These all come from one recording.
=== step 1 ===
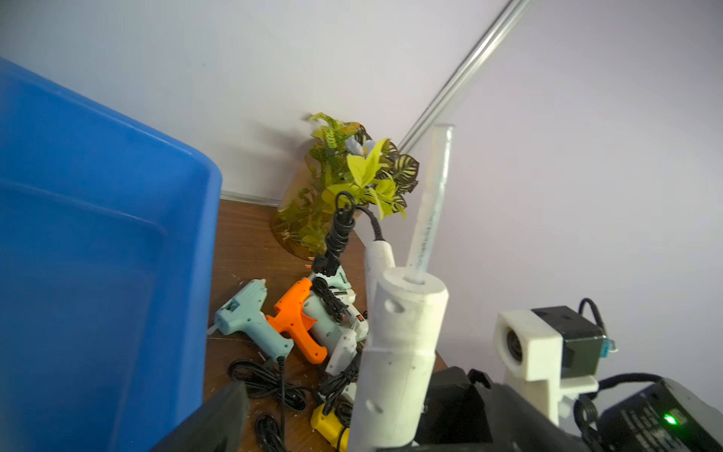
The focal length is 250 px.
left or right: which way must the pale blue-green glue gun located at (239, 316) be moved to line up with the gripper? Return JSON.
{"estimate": "right"}

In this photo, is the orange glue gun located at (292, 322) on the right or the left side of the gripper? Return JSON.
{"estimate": "left"}

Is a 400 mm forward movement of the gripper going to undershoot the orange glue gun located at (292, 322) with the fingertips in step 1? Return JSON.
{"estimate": false}

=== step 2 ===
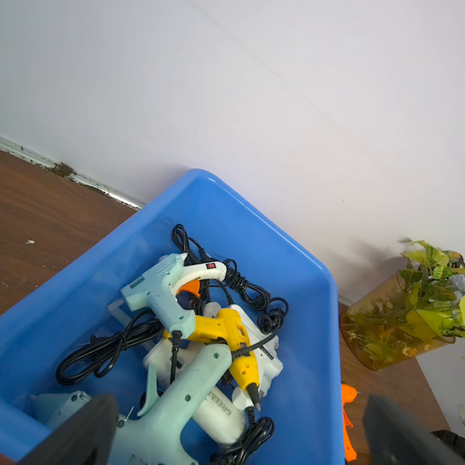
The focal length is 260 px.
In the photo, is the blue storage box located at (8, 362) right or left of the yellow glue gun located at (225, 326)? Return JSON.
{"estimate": "left"}

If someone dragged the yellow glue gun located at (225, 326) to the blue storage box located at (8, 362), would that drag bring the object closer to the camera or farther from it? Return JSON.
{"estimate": "closer"}

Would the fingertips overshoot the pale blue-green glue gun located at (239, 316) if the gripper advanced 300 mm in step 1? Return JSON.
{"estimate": true}

